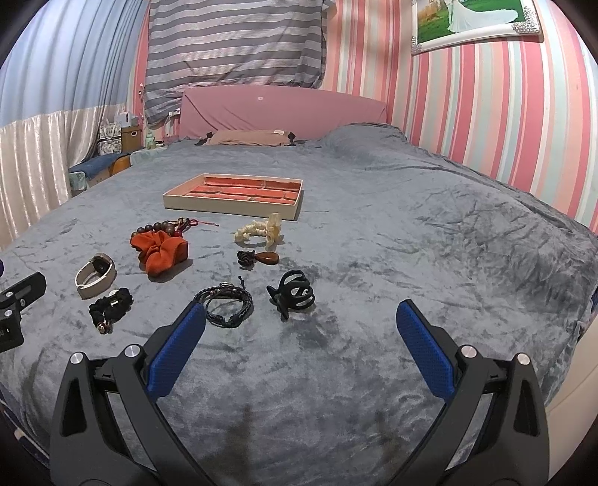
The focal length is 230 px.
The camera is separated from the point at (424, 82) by 1.34 m.
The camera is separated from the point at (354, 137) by 1.62 m.
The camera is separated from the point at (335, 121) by 1.95 m.
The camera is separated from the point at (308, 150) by 1.57 m.
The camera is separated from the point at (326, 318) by 0.27 m.
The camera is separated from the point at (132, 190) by 0.62 m.
